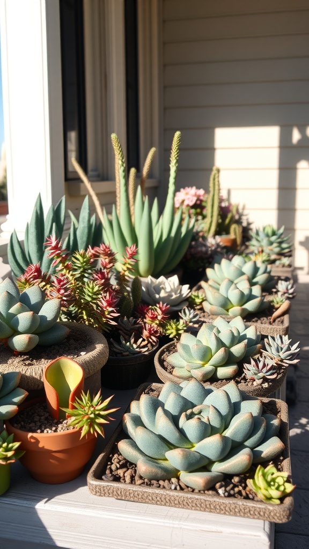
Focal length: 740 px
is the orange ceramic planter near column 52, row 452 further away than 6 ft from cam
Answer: no
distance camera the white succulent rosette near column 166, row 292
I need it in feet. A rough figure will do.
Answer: 6
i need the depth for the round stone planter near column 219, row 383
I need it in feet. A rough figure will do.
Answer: 4
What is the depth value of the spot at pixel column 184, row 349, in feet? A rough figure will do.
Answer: 4
